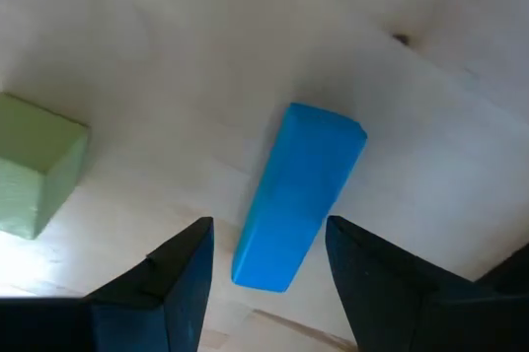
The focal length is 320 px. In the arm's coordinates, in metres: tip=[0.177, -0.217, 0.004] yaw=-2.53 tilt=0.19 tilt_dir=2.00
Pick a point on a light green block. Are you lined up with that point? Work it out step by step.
Light green block: pixel (7, 166)
Where the gripper would land: (273, 221)
Error right in the image ~ -0.074 m
Error up in the image ~ 0.032 m
Image right, in the arm's axes = (cos(yaw), sin(yaw)) = (cos(-2.53), sin(-2.53)) = (-0.819, -0.574)
Image up, in the arm's axes = (-sin(yaw), cos(yaw)) = (0.574, -0.819)
Move = error right * image right + error up * image up = -0.074 * (-0.819, -0.574) + 0.032 * (0.574, -0.819) = (0.079, 0.016) m
Target = tip + move = (0.177, -0.217) + (0.079, 0.016) = (0.256, -0.201) m
Distance to move = sqrt(0.079**2 + 0.016**2) = 0.081 m
Lined up (within 0.02 m)? 0.081 >= 0.02, so no
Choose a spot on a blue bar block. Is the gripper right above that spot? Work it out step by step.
Blue bar block: pixel (297, 210)
Where the gripper would land: (273, 221)
Error right in the image ~ 0.008 m
Error up in the image ~ 0.005 m
Image right, in the arm's axes = (cos(yaw), sin(yaw)) = (cos(-2.53), sin(-2.53)) = (-0.819, -0.574)
Image up, in the arm's axes = (-sin(yaw), cos(yaw)) = (0.574, -0.819)
Move = error right * image right + error up * image up = 0.008 * (-0.819, -0.574) + 0.005 * (0.574, -0.819) = (-0.004, -0.009) m
Target = tip + move = (0.177, -0.217) + (-0.004, -0.009) = (0.173, -0.226) m
Distance to move = sqrt((-0.004)**2 + (-0.009)**2) = 0.010 m
Lined up (within 0.02 m)? 0.010 < 0.02, so yes
